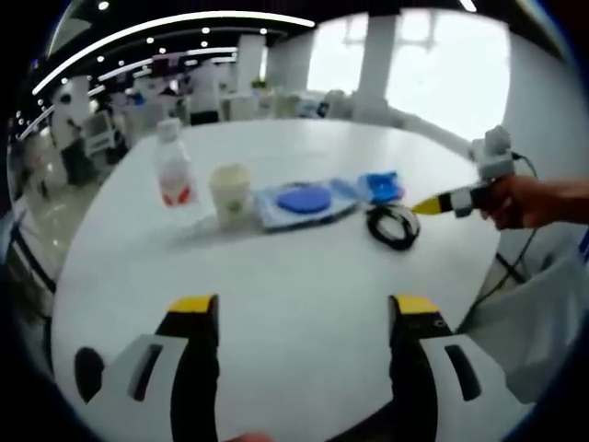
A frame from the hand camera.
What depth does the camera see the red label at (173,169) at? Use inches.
8.1 inches
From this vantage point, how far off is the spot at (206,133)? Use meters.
0.740 meters
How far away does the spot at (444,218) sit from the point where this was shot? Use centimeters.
39.9 centimeters
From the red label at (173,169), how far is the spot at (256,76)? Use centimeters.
547.4 centimeters
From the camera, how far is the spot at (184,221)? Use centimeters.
25.7 centimeters
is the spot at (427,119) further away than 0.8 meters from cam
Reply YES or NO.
YES
